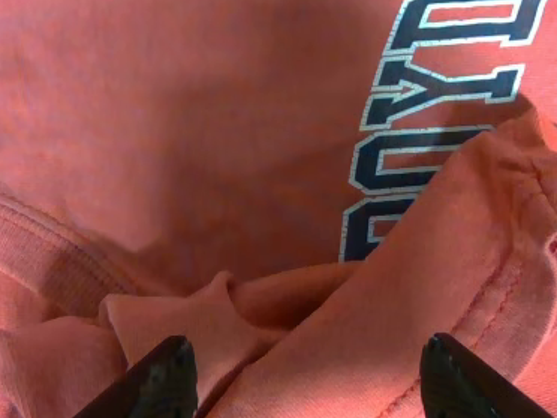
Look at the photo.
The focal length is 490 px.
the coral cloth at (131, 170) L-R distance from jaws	Left 5.2 cm
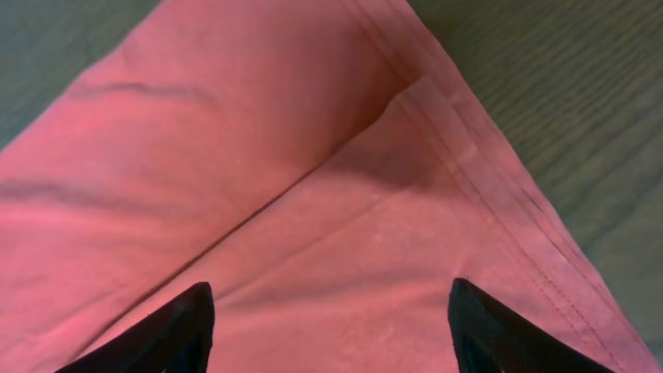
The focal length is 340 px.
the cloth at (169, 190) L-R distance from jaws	Left 10.3 cm
